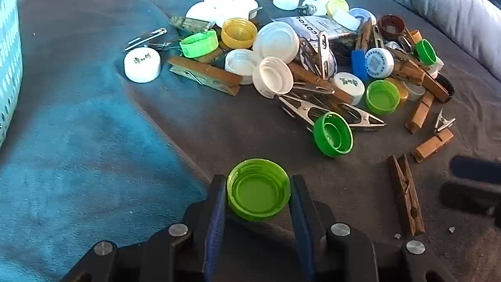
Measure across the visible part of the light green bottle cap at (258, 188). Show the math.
True span ≈ 3.1 cm
Edges: (258, 158), (258, 221)
Span in pixels = 221 - 158 = 63 px
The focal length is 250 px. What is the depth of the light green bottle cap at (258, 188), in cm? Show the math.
Depth = focal length × true span / span in pixels = 250 × 3.1 / 63 = 12.3 cm
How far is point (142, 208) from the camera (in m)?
0.12
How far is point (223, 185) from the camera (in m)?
0.11
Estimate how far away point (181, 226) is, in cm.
7.6
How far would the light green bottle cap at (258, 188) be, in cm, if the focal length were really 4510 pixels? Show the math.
Depth = focal length × true span / span in pixels = 4510 × 3.1 / 63 = 221.9 cm
